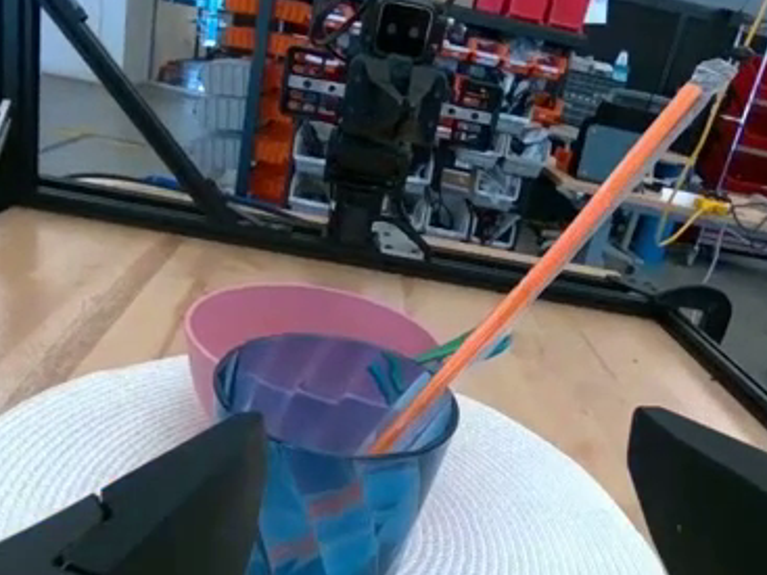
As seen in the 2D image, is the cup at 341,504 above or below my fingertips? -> below
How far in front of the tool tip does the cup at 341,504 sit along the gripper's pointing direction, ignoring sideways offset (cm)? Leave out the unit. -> 8.6
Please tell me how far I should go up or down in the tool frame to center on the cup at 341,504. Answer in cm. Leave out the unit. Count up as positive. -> -7.6
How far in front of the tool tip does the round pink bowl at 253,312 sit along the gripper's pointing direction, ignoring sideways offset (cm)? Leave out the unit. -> 31.3
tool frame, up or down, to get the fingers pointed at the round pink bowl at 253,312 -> down
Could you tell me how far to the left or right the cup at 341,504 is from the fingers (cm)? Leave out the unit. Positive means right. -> -2.3
